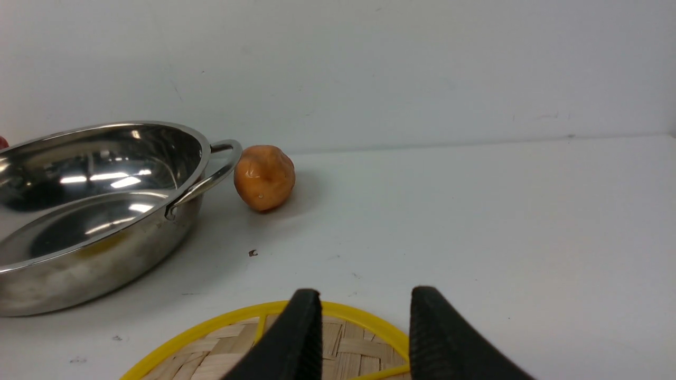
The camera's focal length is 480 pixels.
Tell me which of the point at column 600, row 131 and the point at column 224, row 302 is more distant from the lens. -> the point at column 600, row 131
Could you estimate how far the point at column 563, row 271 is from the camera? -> roughly 37.3 cm
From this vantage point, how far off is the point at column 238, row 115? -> roughly 60.5 cm
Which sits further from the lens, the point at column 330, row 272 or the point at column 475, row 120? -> the point at column 475, row 120
